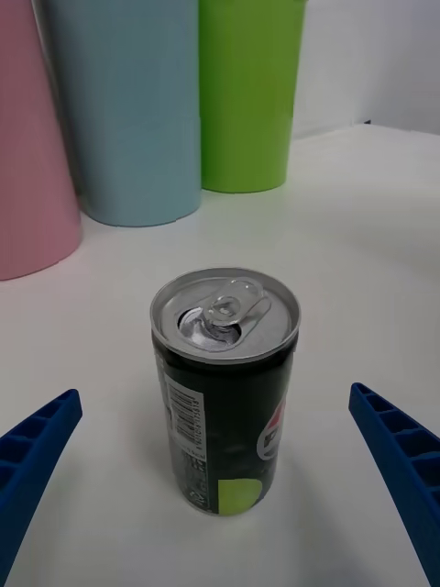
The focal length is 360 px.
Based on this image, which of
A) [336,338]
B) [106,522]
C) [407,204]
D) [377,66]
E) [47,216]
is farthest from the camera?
[377,66]

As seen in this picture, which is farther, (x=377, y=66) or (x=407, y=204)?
(x=377, y=66)

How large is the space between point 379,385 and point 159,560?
6.19 inches

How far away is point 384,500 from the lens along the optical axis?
17.1 centimetres

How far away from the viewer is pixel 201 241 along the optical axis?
0.389m

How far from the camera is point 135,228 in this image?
1.371 ft

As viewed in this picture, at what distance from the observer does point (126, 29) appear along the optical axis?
30.6 cm

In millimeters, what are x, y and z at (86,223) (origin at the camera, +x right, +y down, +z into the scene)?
(-158, -86, 429)

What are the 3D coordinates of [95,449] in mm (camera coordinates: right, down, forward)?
(-66, 83, 193)

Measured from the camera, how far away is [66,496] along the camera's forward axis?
0.174 m

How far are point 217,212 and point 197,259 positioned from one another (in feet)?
0.389

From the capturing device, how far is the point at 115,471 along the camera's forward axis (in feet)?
0.603

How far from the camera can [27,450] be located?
11.1 cm

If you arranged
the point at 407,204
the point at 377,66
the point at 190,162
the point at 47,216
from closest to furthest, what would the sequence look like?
the point at 47,216
the point at 190,162
the point at 407,204
the point at 377,66

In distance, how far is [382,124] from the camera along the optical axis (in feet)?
3.029

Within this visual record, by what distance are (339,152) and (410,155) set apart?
0.124 m

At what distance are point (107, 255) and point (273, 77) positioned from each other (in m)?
0.288

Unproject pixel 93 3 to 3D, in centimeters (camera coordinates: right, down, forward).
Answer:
(-10.3, -24.0, 29.3)

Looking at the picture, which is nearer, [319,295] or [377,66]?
[319,295]

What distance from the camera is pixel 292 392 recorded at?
0.223 metres

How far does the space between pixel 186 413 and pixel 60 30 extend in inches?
13.93

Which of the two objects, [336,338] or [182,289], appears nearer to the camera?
[182,289]

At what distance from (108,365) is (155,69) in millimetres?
273
